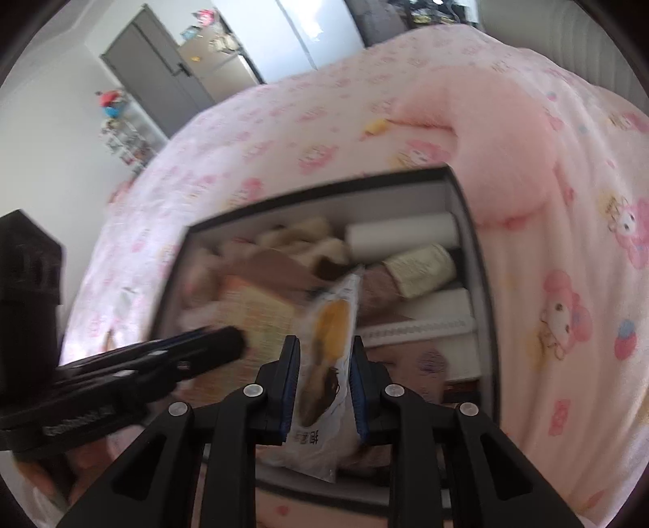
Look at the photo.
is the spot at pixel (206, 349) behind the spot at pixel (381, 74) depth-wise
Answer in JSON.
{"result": false}
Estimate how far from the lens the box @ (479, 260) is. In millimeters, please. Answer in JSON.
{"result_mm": 131}
